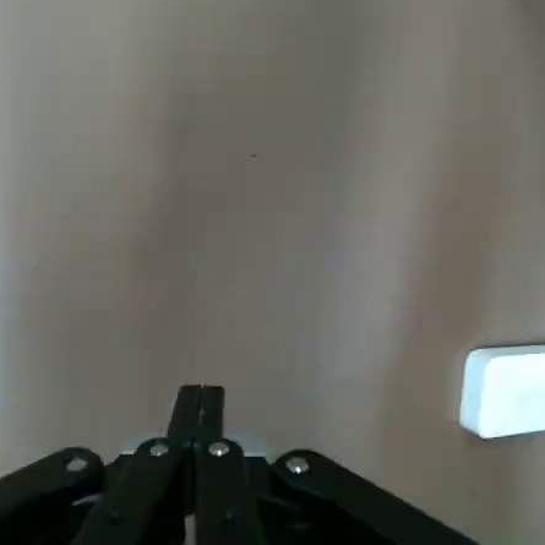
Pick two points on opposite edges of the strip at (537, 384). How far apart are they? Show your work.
Physical size: about 9.5 cm
Edges: (534, 344), (541, 432)
Size in the image = sqrt((541 - 534)^2 + (432 - 344)^2) = 88 px
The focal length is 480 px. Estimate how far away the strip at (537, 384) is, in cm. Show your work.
Distance = focal length * physical size / size in the image = 480 * 9.5 / 88 = 51.8 cm
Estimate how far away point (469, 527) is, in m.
0.53
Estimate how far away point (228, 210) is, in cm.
39.2
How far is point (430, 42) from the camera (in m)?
0.44
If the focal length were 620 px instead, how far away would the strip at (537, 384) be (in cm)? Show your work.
Distance = focal length * physical size / size in the image = 620 * 9.5 / 88 = 66.9 cm
